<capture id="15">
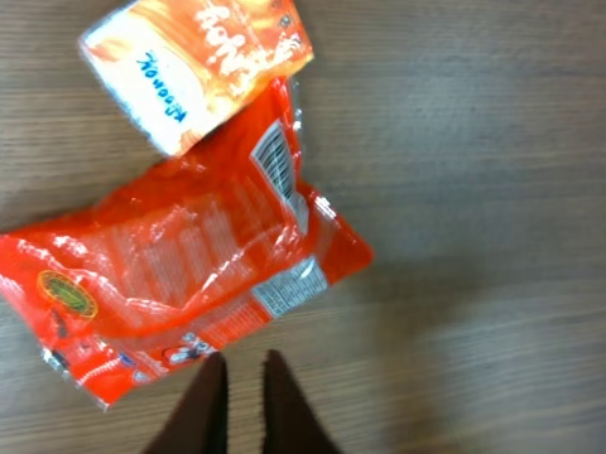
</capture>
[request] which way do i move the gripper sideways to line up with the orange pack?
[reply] left
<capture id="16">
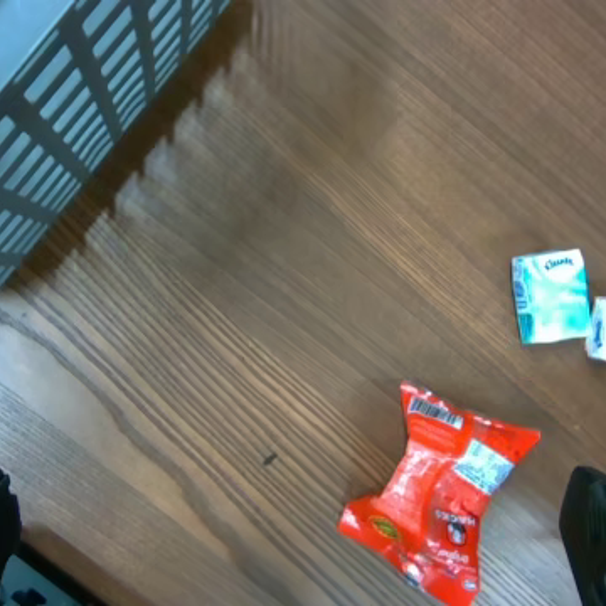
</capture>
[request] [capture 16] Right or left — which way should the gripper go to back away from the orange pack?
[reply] left
